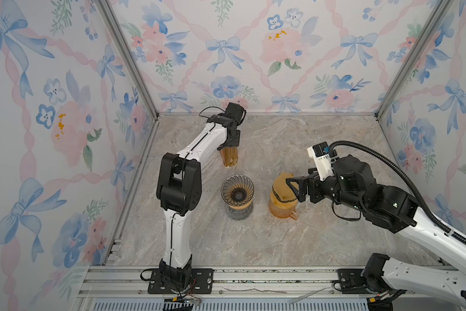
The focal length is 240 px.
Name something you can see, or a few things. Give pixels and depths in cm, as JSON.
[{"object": "orange glass carafe", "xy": [284, 212], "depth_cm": 90.0}]
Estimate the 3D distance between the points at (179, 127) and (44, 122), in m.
0.617
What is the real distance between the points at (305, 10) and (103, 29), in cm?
76.3
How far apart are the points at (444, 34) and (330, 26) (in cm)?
40.9
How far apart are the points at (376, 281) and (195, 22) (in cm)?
106.3
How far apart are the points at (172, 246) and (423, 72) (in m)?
1.131
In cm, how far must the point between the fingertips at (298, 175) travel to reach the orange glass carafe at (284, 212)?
27.4
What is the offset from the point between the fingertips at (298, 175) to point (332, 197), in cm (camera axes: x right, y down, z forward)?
6.0, 3.7, -12.0
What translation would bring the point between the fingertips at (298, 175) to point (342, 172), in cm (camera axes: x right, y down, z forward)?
5.4, -3.6, -20.0
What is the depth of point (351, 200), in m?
0.527
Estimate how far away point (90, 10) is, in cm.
80.4
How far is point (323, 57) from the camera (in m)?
1.047
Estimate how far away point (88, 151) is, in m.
0.767
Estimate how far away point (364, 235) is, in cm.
85.3
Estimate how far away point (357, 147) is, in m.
0.469
